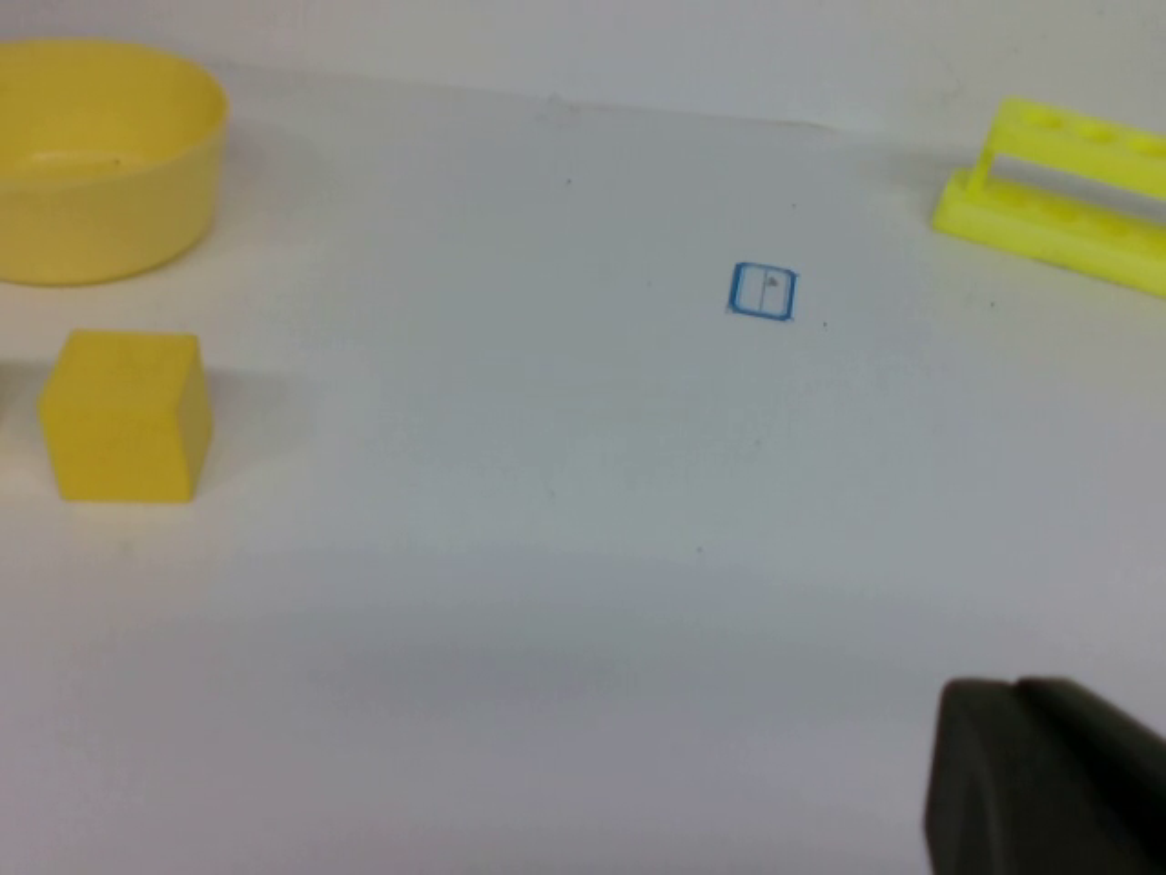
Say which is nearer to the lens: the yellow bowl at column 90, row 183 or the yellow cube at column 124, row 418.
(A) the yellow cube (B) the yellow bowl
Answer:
A
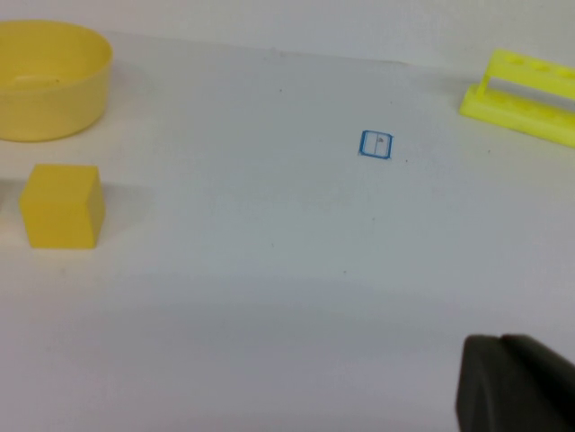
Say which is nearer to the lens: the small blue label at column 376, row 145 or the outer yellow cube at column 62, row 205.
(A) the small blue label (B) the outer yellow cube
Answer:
B
